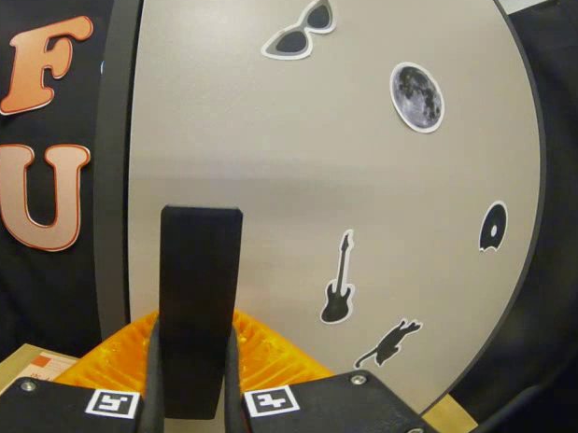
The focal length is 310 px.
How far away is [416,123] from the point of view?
15.8 centimetres

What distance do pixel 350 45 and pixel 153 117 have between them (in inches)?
4.50

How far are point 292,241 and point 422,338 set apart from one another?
146 mm

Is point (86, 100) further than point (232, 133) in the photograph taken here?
Yes

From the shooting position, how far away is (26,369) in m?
0.349

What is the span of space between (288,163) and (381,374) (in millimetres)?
189

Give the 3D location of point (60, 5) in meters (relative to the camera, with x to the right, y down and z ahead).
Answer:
(-0.572, -0.680, 0.462)

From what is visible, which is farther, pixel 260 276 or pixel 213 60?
pixel 260 276

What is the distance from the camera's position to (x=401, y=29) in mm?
149

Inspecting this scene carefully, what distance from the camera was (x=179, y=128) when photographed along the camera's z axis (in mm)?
125

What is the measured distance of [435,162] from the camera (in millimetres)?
167

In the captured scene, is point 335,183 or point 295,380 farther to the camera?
point 335,183

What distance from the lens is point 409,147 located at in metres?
0.160

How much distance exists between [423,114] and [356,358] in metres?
0.174

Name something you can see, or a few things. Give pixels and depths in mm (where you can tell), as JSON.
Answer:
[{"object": "moon", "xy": [416, 97], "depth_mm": 157}, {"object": "cat", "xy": [387, 343], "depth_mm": 186}, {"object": "guitar", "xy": [338, 288], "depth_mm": 163}, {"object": "tall pale door panel", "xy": [236, 145], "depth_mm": 133}, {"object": "small dark disc", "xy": [493, 227]}, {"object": "dark upright handle", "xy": [199, 303], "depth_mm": 107}]

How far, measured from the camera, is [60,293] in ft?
1.863

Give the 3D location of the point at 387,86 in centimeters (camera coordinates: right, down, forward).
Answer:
(6.0, -7.8, 15.0)

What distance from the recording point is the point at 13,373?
31.9 cm
